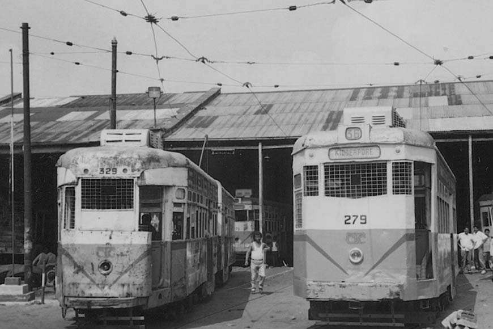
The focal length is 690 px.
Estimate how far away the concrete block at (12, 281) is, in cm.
1607.8
